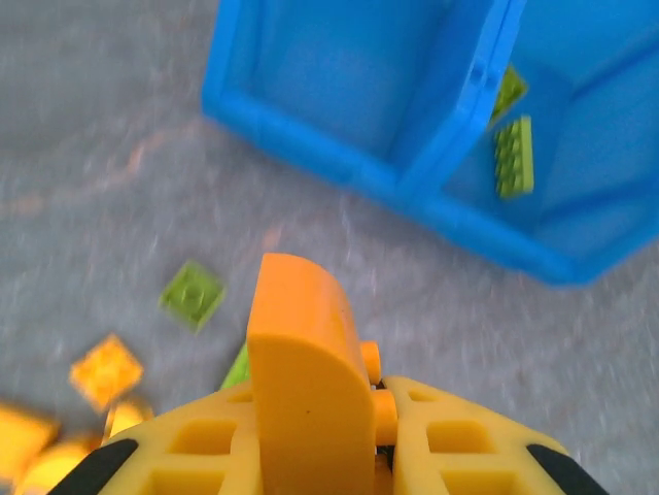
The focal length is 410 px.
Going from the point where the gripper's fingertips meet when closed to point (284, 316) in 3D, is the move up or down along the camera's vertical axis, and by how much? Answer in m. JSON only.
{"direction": "up", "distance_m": 0.025}

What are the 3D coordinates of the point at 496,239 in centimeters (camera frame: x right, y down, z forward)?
(12.4, -0.6, 29.0)

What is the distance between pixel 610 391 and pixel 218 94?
404 millimetres

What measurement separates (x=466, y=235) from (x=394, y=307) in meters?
0.08

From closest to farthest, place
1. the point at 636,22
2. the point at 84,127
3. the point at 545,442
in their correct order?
1. the point at 545,442
2. the point at 84,127
3. the point at 636,22

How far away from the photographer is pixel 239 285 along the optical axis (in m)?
0.29

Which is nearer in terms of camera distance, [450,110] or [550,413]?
[450,110]

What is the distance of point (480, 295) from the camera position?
34.0 centimetres

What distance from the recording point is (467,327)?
1.092 ft

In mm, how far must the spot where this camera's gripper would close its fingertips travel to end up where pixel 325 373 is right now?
40

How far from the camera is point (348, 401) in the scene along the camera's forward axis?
0.195 ft

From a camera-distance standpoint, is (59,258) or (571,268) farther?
(571,268)

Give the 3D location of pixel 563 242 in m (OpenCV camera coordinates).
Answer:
(0.191, -0.005, 0.321)

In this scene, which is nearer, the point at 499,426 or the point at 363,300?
the point at 499,426

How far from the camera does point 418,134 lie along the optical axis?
0.28m

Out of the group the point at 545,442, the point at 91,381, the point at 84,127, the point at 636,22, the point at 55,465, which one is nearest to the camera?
the point at 545,442

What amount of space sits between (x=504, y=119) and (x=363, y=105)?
13.7cm

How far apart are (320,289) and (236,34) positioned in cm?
21.4

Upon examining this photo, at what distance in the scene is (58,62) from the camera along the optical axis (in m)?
0.29

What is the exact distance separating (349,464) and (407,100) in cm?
33.8

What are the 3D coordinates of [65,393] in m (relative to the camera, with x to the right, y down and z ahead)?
(-0.165, 0.092, 0.256)

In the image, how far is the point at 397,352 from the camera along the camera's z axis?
315 millimetres

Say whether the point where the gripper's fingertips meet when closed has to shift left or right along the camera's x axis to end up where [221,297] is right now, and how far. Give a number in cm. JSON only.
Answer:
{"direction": "left", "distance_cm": 6.9}

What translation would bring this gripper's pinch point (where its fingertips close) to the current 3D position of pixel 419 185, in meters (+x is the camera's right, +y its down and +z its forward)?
(0.062, -0.077, 0.174)

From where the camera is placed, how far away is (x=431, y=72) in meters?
0.32

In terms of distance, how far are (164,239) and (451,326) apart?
23.2 centimetres

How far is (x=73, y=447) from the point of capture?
0.755 ft
